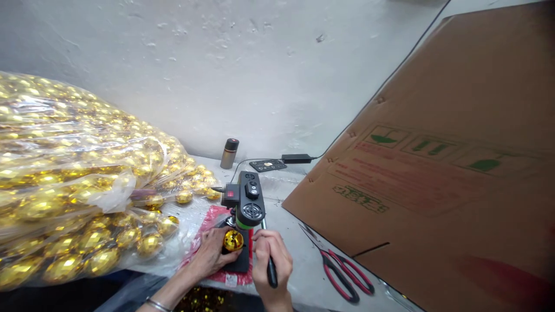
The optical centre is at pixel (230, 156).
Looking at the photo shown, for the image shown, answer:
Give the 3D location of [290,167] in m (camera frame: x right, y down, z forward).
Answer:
(0.329, 0.083, 0.746)

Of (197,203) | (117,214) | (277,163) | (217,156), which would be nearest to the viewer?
(117,214)

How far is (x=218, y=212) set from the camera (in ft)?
1.46

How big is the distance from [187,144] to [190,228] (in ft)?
1.98

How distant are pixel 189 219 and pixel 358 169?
50.2 cm

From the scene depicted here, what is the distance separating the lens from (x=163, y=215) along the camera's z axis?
42.2 cm

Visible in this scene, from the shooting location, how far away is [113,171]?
1.241 ft

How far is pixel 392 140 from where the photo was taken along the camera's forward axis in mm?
277

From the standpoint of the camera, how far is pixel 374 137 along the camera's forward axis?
0.29 metres

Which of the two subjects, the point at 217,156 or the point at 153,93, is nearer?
the point at 153,93

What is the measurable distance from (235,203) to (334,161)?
0.992ft

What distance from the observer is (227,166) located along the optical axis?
706 millimetres

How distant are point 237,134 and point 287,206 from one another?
50.1 cm

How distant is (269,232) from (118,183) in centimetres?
31.2

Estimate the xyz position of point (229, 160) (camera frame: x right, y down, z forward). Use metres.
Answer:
(-0.010, 0.027, 0.682)

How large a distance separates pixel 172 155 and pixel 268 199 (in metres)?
0.45

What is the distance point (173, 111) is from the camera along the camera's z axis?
2.273ft

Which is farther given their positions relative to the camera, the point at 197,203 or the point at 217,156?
the point at 217,156

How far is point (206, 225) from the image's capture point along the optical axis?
0.40 m

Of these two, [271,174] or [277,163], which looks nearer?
[271,174]

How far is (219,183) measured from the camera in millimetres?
541

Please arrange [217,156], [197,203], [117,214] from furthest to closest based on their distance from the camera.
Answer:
[217,156] > [197,203] > [117,214]

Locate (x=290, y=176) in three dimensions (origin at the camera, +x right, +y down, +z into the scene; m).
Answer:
(0.234, 0.107, 0.538)
